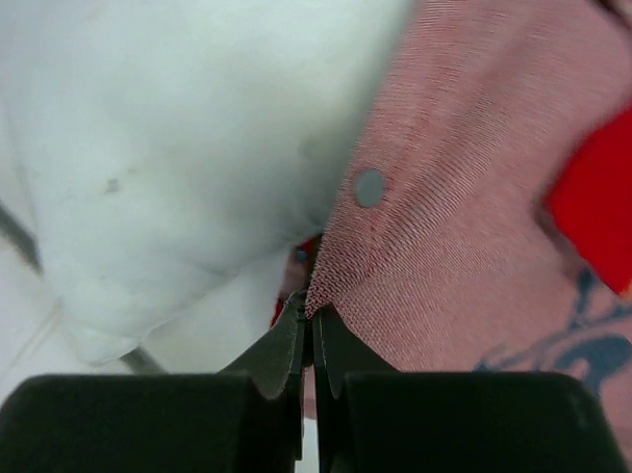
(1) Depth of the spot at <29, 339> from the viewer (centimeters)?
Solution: 38.9 cm
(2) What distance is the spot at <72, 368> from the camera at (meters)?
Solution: 0.383 m
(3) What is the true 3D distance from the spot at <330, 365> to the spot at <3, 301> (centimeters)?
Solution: 44.4 cm
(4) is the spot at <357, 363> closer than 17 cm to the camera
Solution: yes
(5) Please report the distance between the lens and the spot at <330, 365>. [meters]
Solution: 0.082 m
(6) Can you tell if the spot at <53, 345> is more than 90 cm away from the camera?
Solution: no
